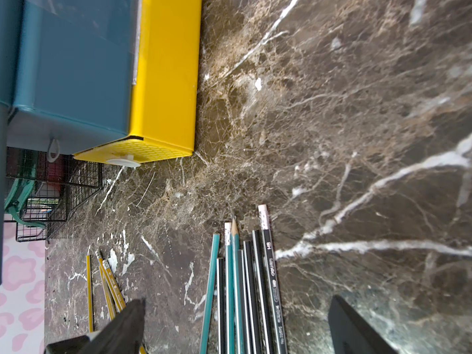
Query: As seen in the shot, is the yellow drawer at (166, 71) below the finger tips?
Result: no
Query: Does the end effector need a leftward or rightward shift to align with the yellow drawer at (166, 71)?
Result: left
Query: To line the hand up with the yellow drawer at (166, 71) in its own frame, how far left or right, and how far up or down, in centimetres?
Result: left 6.6 cm, up 8.3 cm
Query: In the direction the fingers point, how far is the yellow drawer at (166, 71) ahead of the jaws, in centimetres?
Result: 18.3 cm
